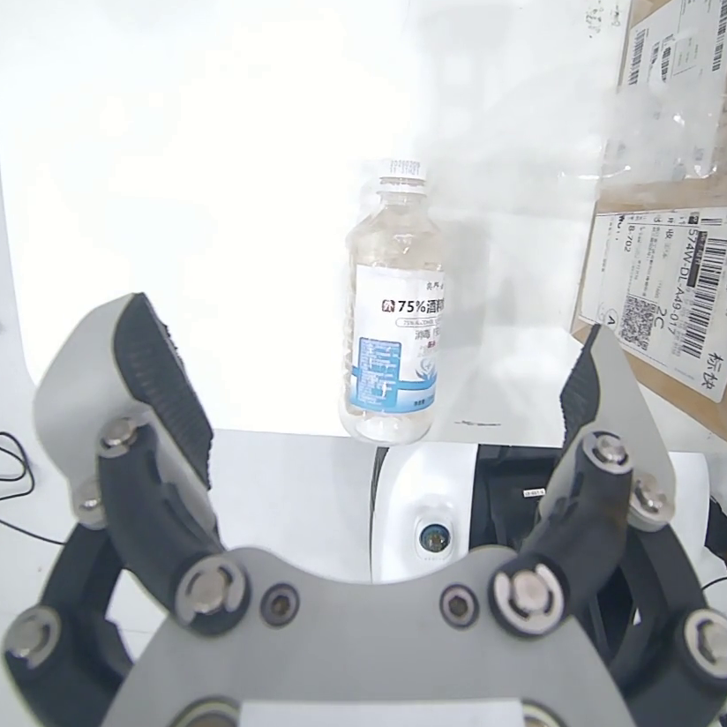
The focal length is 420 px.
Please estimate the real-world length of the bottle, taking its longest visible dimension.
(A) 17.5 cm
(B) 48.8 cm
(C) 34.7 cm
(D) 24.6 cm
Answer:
A
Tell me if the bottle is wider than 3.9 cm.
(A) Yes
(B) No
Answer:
A
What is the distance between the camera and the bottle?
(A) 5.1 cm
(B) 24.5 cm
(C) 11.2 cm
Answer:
B
